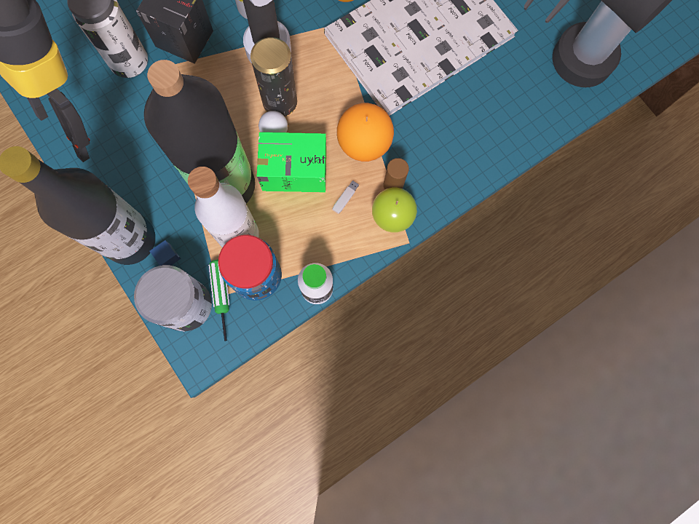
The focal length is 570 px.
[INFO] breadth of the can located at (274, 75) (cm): 5
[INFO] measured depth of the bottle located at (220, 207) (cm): 66
